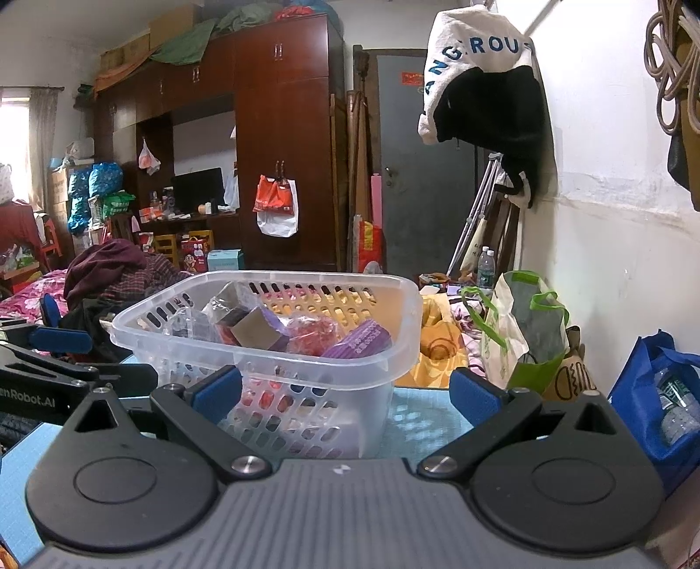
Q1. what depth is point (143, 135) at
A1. 2449 mm

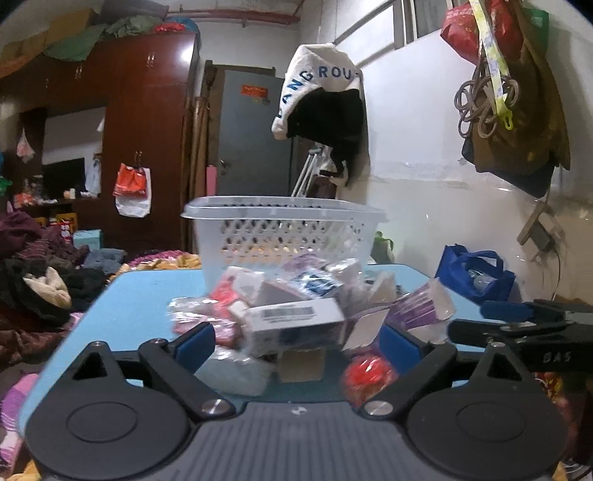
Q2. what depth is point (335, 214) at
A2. 345 mm

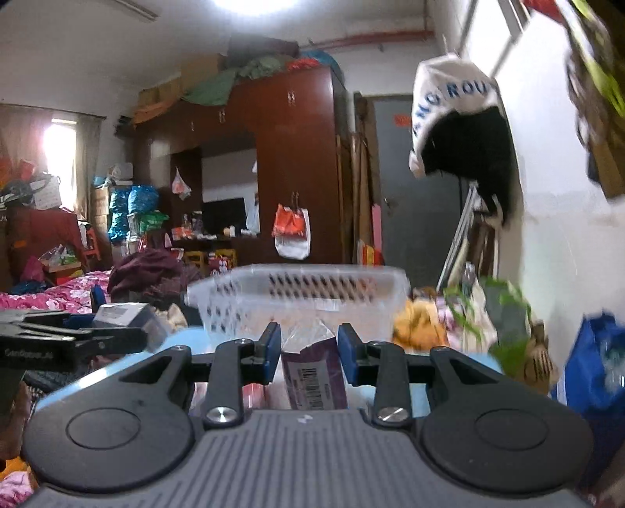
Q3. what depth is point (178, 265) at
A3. 1515 mm

